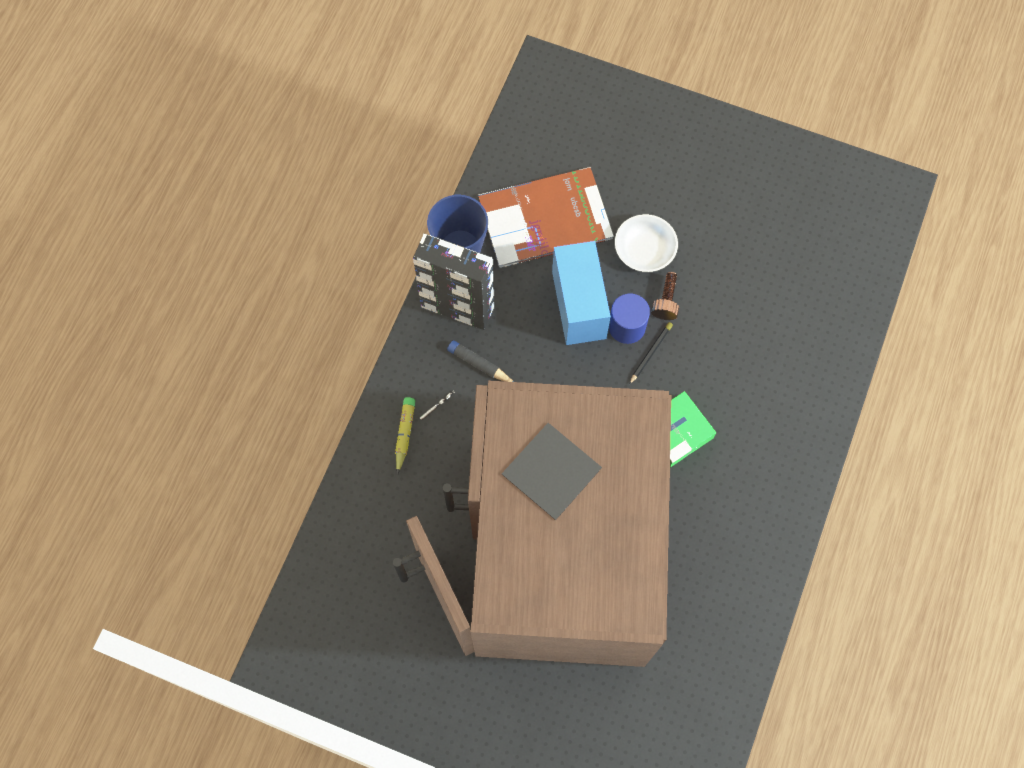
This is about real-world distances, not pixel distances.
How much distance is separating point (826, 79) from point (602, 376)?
4.559 ft

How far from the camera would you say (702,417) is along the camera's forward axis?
70.50 inches

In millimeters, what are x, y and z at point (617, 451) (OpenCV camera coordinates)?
(129, 82, 1573)

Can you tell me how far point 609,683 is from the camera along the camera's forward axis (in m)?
1.699

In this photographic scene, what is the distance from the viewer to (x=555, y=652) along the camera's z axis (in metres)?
1.625

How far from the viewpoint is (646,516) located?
154.7cm

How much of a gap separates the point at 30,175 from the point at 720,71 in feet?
5.082

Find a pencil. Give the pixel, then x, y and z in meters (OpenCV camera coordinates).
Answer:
(651, 351), at (0.200, -0.046, 1.844)

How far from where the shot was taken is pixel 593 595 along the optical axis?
1.516 meters

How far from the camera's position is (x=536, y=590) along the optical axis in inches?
59.75

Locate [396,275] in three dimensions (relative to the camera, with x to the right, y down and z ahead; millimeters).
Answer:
(-246, -231, 2748)

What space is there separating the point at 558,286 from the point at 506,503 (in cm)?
40.7

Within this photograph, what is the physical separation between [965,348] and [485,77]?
47.27 inches

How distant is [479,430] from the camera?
158.2cm

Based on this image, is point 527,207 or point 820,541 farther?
point 820,541

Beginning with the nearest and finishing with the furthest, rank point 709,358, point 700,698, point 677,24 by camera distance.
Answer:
point 700,698 → point 709,358 → point 677,24

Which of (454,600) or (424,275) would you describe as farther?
(424,275)

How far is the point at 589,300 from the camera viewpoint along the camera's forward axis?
5.861 ft

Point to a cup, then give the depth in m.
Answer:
(459, 221), 1.890 m
